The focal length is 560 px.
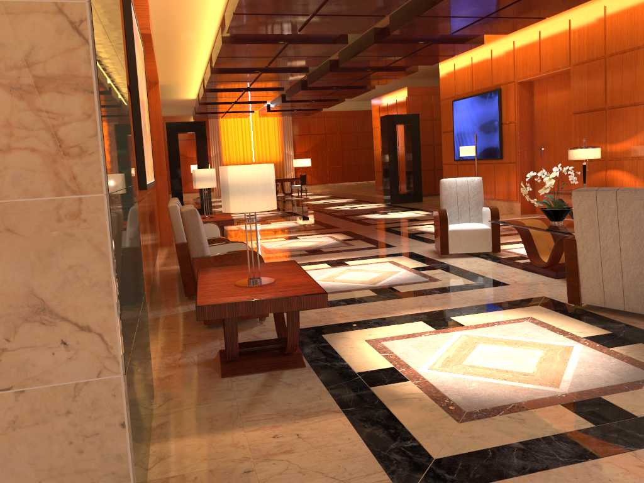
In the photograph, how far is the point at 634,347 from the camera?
3.49 m

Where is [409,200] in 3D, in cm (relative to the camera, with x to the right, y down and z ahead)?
(247, -54, 1580)

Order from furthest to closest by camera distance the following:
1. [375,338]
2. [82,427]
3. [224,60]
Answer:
[224,60] > [375,338] > [82,427]

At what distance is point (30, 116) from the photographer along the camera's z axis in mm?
1705

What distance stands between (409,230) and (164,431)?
7487mm

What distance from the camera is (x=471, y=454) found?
2.35 metres

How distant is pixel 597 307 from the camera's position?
4402 millimetres

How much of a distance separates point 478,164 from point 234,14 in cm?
711

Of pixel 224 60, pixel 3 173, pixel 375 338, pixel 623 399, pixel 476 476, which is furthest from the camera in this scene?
pixel 224 60

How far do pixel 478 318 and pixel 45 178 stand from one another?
341 centimetres

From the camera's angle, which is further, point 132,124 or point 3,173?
point 132,124

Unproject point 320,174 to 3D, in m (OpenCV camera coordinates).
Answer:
(-0.08, -2.17, 27.01)

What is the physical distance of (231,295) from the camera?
3.17 m

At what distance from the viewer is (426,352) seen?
11.8ft

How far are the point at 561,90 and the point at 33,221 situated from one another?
33.9 feet

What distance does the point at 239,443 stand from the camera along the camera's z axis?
8.38 ft

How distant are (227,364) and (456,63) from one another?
11346mm

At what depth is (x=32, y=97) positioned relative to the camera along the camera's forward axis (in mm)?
1702

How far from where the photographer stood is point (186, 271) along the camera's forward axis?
537 cm

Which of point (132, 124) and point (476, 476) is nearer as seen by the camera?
point (476, 476)

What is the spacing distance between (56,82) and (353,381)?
2242 millimetres

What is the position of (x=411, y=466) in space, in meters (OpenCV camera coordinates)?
(0.37, 1.01, 2.28)

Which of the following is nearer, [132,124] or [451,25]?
[132,124]
